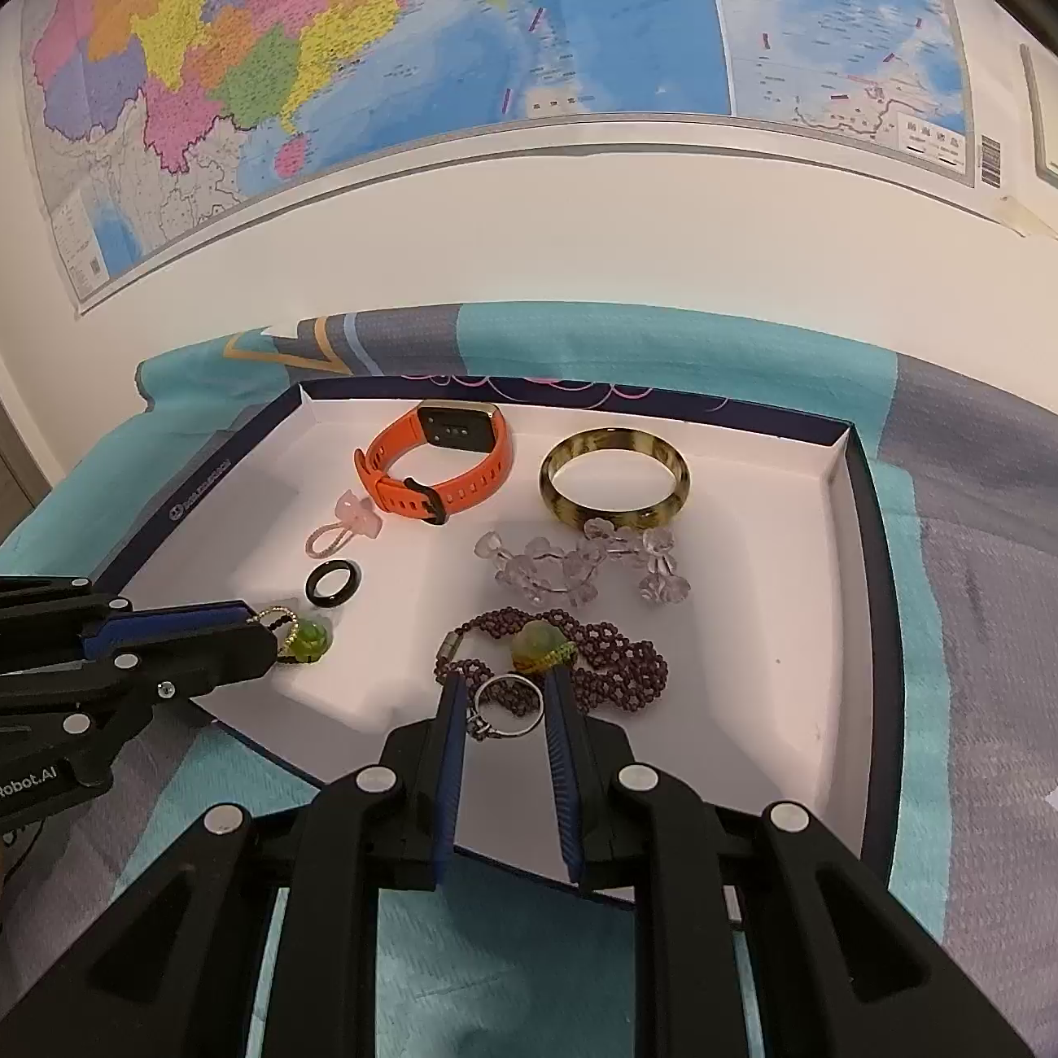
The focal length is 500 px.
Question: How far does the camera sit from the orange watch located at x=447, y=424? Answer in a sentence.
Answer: The camera is separated from the orange watch located at x=447, y=424 by 22.8 cm.

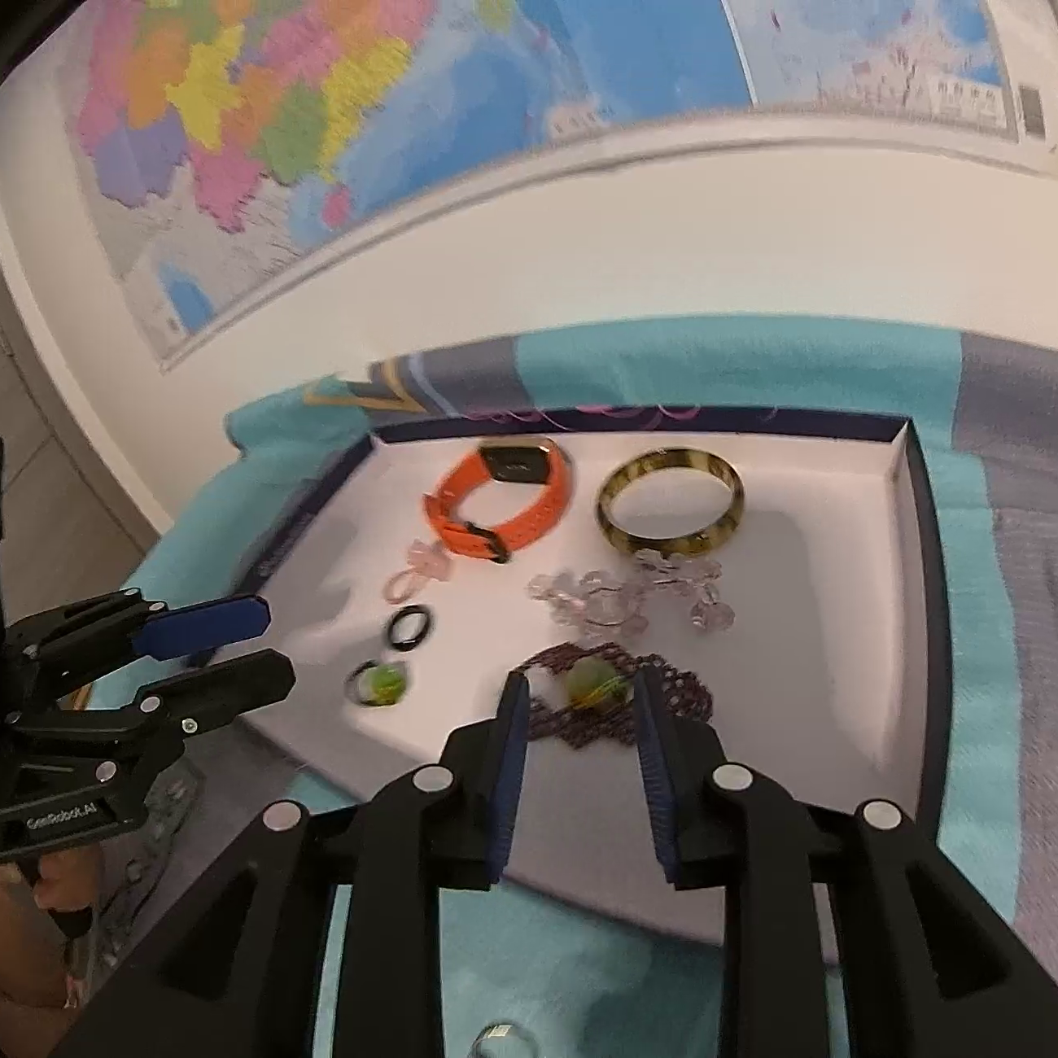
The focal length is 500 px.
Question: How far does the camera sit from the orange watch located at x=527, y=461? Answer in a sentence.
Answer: The camera is separated from the orange watch located at x=527, y=461 by 23.2 cm.

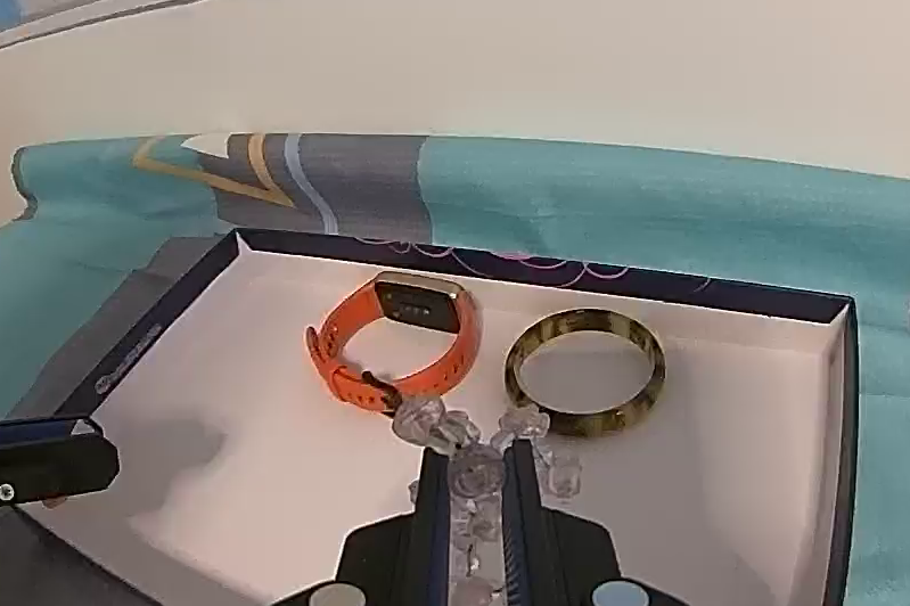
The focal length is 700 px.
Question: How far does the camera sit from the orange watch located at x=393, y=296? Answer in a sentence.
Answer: The camera is separated from the orange watch located at x=393, y=296 by 30.4 cm.

